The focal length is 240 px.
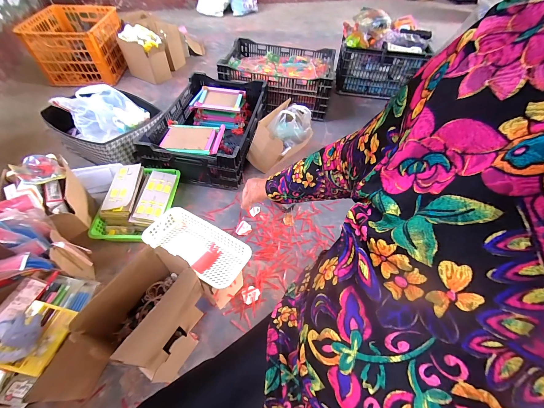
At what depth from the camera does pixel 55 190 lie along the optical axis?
72.9 cm

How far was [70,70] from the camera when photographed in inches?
60.12

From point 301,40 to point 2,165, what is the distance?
97.98 inches

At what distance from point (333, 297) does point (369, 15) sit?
1.77 metres

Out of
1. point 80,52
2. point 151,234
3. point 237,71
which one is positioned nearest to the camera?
point 151,234

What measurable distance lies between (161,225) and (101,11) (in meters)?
1.97

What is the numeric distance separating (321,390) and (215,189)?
91.3 centimetres

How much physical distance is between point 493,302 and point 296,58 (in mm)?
1664

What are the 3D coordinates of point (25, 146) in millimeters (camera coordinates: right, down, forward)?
(-1319, -306, 1291)

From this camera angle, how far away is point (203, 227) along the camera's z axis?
664 millimetres

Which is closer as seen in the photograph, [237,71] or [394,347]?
[394,347]

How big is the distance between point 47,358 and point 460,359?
64.6 centimetres

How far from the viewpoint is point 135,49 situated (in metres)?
1.52

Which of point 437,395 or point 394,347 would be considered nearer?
point 437,395

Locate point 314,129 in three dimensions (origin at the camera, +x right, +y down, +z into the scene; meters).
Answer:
(0.233, -0.406, 1.316)

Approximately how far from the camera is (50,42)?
139.6cm

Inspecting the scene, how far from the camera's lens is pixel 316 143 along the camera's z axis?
1.28 metres

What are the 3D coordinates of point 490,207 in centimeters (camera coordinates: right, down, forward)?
(11.3, 0.2, 12.5)

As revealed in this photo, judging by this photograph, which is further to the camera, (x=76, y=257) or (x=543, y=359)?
(x=76, y=257)

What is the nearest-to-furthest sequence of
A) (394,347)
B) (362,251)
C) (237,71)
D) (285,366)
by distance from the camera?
(394,347) < (362,251) < (285,366) < (237,71)

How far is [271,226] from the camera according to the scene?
934 mm

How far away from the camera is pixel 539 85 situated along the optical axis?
0.384ft

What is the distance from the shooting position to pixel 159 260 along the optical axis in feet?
1.89
